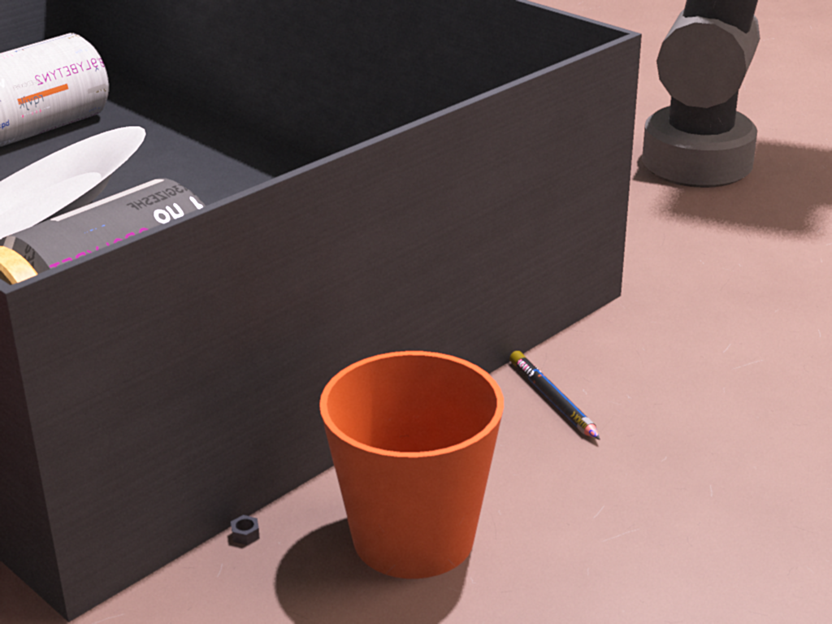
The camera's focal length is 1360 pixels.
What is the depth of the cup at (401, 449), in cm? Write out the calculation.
Actual span ≈ 10.4 cm
Opposite edges: (375, 569), (423, 352)
Span in pixels = √((423 - 375)² + (569 - 352)²) = 222 px
Depth = focal length × actual span / span in pixels = 1360 × 10.4 / 222 = 63.7 cm
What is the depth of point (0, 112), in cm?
100.4
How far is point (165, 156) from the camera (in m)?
1.02
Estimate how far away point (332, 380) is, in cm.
62.7
